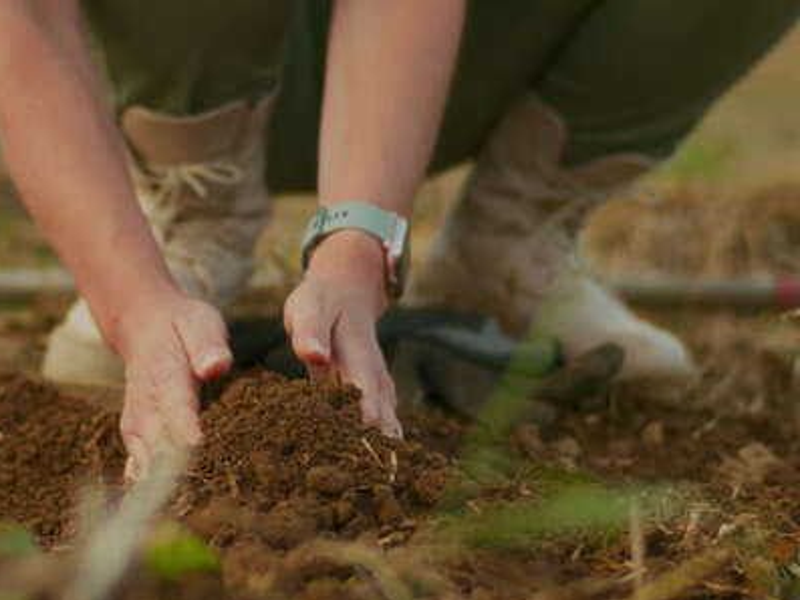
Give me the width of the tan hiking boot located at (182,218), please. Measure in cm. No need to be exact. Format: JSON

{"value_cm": 11}

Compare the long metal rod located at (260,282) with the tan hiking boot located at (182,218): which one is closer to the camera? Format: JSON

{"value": "tan hiking boot"}

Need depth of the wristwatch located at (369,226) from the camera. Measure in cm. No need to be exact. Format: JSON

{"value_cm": 114}

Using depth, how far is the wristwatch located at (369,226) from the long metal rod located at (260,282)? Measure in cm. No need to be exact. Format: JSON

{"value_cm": 55}

